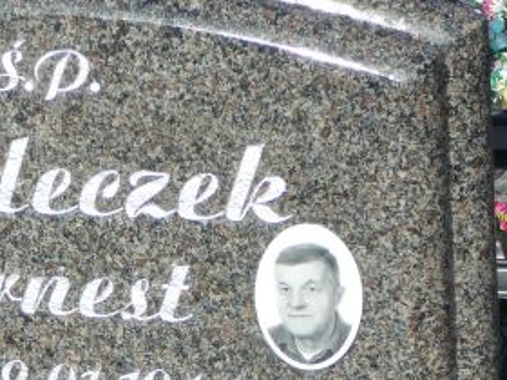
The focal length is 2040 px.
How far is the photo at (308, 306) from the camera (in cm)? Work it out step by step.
Edges: (308, 224), (308, 370)
True size ~ 14.5 cm
Apparent size = 370 - 224 = 146 px
Depth = focal length * true size / apparent size = 2040 * 14.5 / 146 = 202.6 cm
